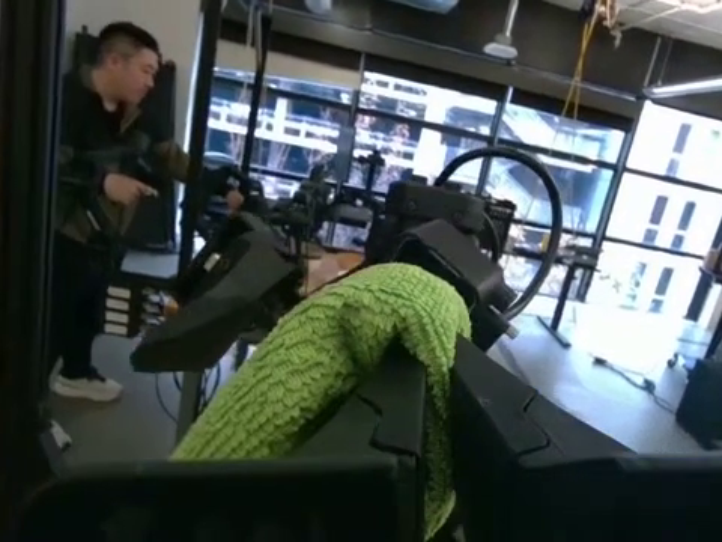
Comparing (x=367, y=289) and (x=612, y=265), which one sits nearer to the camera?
(x=367, y=289)

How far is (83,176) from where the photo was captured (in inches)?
64.68

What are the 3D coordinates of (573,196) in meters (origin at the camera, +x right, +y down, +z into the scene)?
(2.178, -0.761, 4.851)

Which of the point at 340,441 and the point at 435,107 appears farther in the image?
the point at 435,107

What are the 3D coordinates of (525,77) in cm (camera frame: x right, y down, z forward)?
(158.5, -185.6, 457.2)

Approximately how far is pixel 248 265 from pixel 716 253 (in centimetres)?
473.7

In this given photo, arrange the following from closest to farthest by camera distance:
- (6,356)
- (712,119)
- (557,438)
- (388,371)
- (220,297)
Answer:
(557,438) < (388,371) < (220,297) < (6,356) < (712,119)

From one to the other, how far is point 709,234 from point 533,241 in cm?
206.1

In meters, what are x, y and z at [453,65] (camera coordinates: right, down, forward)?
(0.891, -1.967, 4.612)

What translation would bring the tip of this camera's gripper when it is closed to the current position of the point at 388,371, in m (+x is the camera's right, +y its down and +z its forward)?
(-0.013, -0.001, -0.025)

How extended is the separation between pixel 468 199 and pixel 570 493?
0.766ft

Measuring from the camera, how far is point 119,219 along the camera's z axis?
169.1 centimetres

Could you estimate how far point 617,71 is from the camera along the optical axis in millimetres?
4395

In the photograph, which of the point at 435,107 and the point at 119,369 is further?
the point at 435,107

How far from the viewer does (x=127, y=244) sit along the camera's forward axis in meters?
1.711

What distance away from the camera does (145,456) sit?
209.0 centimetres

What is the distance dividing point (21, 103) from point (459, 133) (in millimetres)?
4670

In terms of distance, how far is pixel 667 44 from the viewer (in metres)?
4.294

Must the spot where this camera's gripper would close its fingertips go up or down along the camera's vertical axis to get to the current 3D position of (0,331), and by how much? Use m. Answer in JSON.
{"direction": "down", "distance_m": 0.039}

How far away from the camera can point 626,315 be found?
200.14 inches

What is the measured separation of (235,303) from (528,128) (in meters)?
5.057

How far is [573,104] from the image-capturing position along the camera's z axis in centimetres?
460.8

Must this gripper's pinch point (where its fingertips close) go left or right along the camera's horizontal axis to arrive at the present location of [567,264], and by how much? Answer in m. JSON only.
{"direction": "right", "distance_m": 1.881}

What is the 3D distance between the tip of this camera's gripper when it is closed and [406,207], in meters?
0.172

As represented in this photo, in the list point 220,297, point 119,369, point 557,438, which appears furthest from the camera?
point 119,369

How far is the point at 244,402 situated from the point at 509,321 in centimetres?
15.0

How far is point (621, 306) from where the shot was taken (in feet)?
16.479
